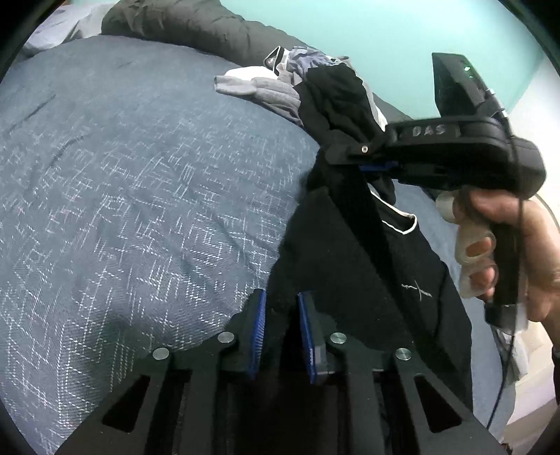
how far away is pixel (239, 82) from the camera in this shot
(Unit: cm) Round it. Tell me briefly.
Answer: The distance from the camera to pixel (239, 82) is 34cm.
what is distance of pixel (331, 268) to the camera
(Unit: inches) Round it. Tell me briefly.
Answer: The range from the camera to pixel (331, 268) is 6in.
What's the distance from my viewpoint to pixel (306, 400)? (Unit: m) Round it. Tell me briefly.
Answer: Pixel (306, 400) lies at roughly 0.10m from the camera.
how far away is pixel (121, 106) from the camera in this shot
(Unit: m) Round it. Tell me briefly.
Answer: Pixel (121, 106) lies at roughly 0.16m from the camera.
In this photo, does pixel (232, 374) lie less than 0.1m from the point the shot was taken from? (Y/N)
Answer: Y
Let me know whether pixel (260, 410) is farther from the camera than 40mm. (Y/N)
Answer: Y
